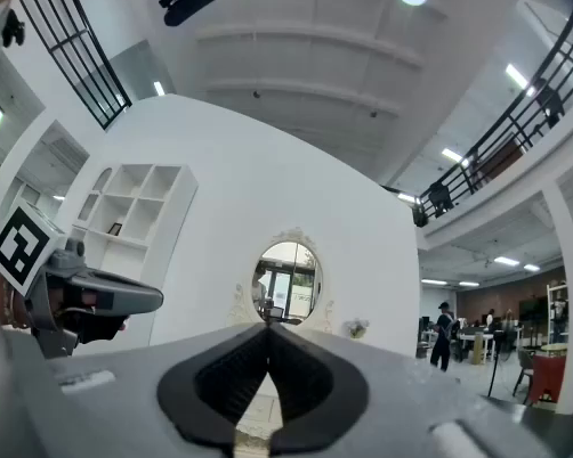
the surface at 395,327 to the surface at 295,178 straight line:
1.38 meters.
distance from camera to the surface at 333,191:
1.41 meters.
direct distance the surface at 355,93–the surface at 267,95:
2.26 meters.
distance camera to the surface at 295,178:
1.43 meters.
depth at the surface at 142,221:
1.00 meters.
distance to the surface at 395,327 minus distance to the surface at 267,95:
-2.93 meters.
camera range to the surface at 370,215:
1.36 meters.
